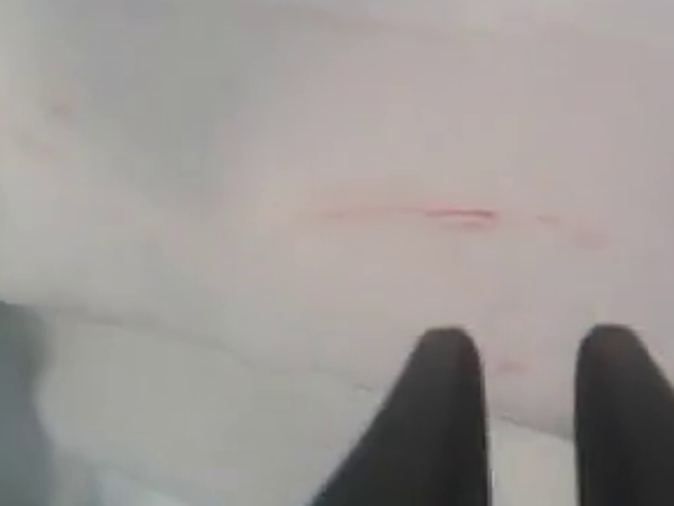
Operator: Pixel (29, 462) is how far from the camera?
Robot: Depth: 33.8cm.
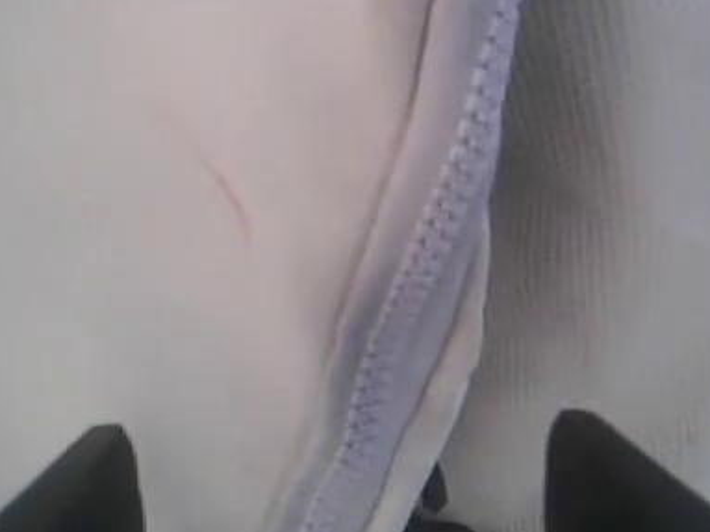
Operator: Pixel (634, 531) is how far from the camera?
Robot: Depth: 9.0cm.
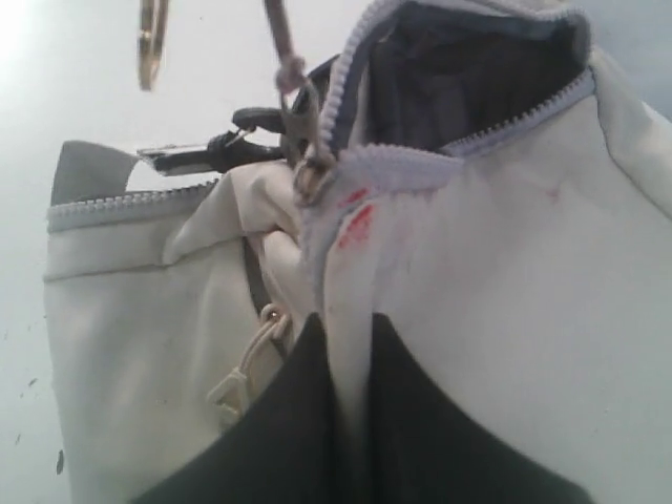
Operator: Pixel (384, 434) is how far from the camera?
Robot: Depth: 7.3cm.
